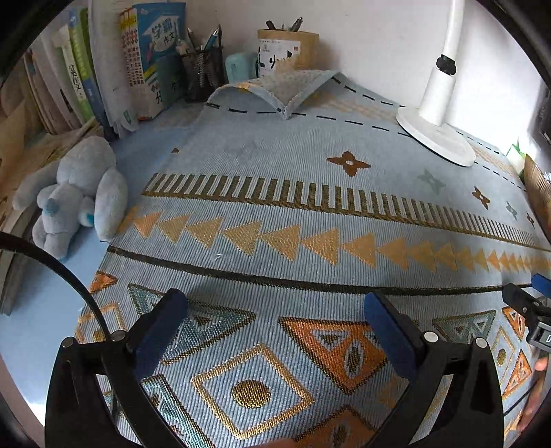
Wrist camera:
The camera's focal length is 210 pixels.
Depth-wise, of the point at [383, 227] and the point at [120, 283], the nearer is the point at [120, 283].
Between the point at [206, 246] and the point at [384, 371], the lens is nearest to the point at [384, 371].
Looking through the camera, the point at [241, 338] is about 10.0 centimeters away.
